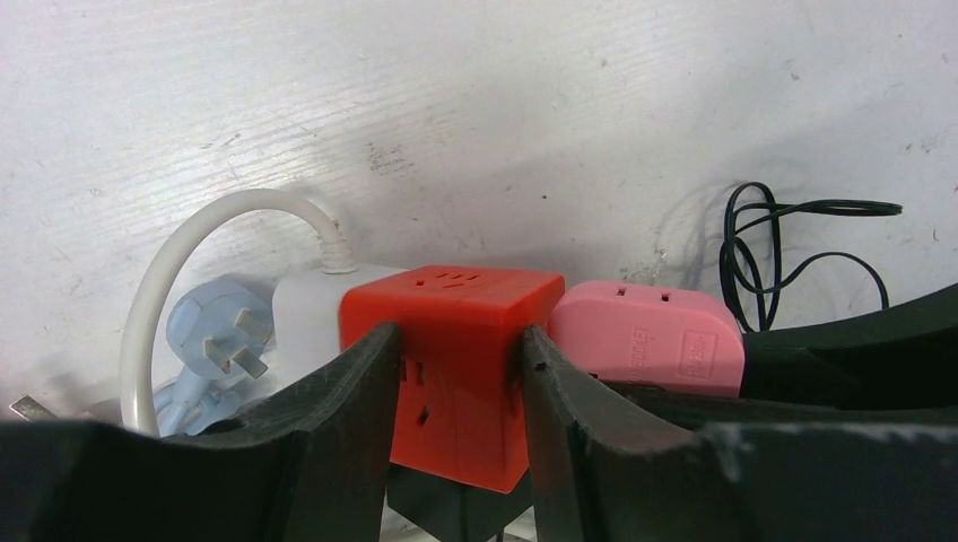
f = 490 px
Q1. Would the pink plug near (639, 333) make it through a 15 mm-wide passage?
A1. No.

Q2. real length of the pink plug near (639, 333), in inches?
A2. 2.2 in.

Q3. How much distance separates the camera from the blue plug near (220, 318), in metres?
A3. 0.184 m.

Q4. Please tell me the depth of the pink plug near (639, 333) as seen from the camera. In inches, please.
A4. 5.6 in.

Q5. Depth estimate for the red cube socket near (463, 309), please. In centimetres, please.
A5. 13.8 cm.

